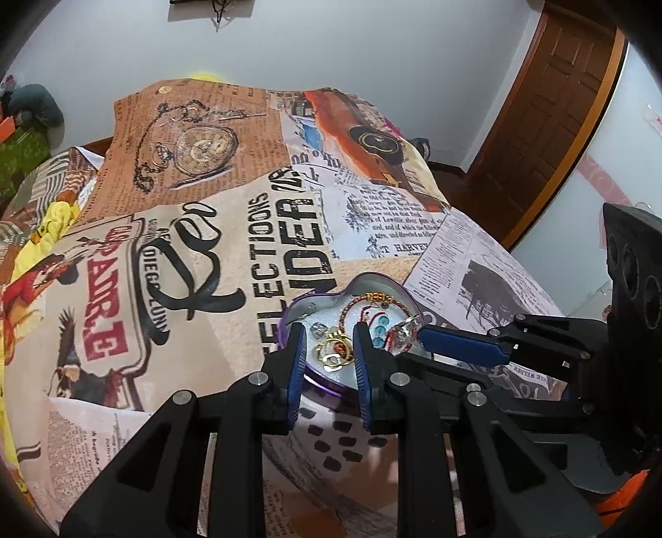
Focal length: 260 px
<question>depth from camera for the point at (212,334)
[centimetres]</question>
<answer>15.4 cm or so.</answer>
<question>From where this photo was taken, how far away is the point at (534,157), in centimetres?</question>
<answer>Estimated at 128.6 cm.</answer>
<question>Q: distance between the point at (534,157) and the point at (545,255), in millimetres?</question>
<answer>Approximately 987 mm.</answer>
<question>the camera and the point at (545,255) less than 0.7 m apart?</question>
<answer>no</answer>
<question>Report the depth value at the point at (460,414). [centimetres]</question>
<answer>The depth is 6.3 cm.</answer>
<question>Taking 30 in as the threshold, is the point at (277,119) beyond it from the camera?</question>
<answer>no</answer>
